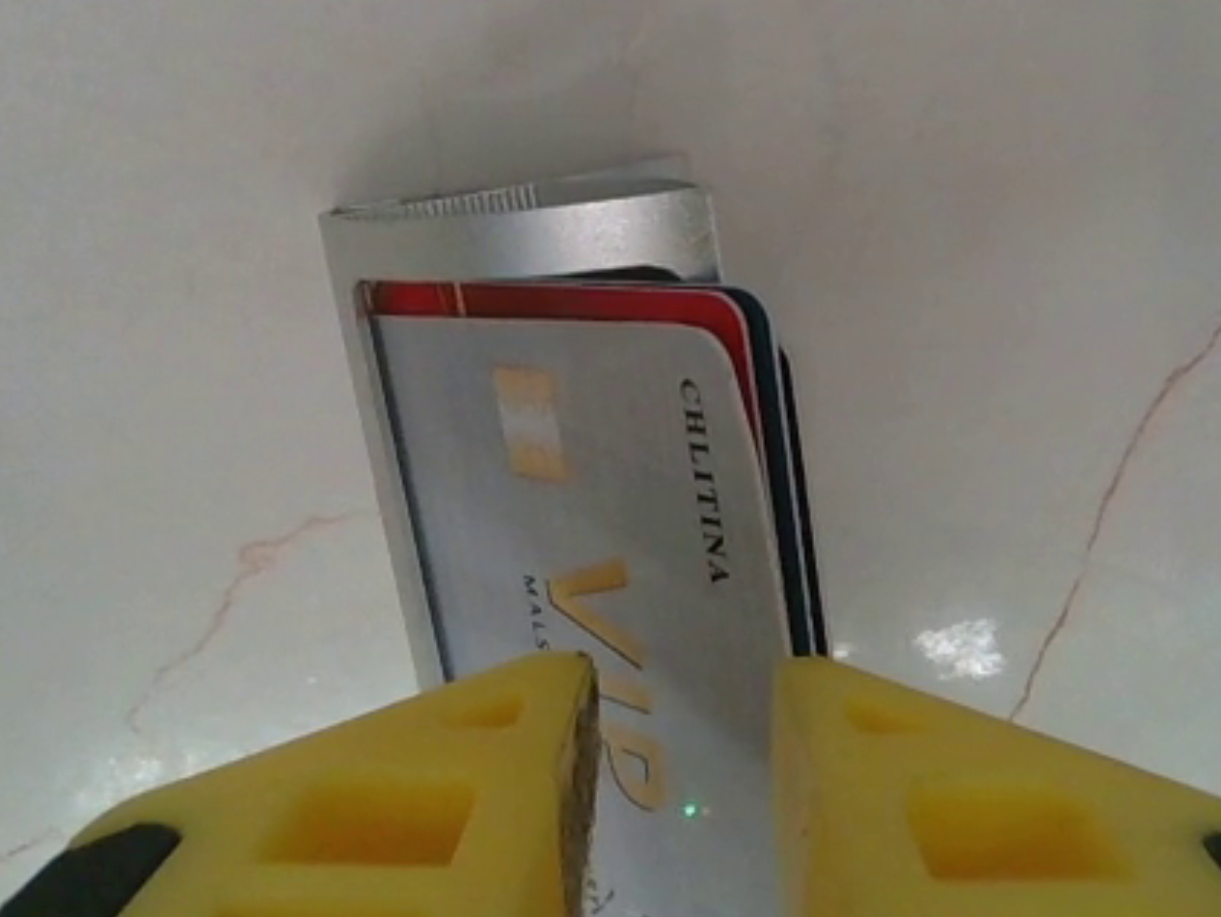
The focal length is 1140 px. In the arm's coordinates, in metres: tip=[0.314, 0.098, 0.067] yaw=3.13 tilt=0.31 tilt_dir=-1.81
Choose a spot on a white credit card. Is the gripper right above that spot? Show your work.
White credit card: pixel (574, 455)
Going straight down, the gripper lands at: (678, 667)
Gap right in the picture ≈ -0.009 m
Gap up in the picture ≈ 0.017 m
Picture right, in the arm's axes = (cos(yaw), sin(yaw)) = (cos(3.13), sin(3.13)) = (-1.000, 0.012)
Picture up, in the arm's axes = (-sin(yaw), cos(yaw)) = (-0.012, -1.000)
Move = gap right × picture right + gap up × picture up = -0.009 × (-1.000, 0.012) + 0.017 × (-0.012, -1.000) = (0.009, -0.017) m
Goal = tip + move = (0.314, 0.098) + (0.009, -0.017) = (0.323, 0.081) m
Distance to move = √(0.009² + (-0.017)²) = 0.019 m
Lined up (within 0.02 m)? 0.019 < 0.02, so yes
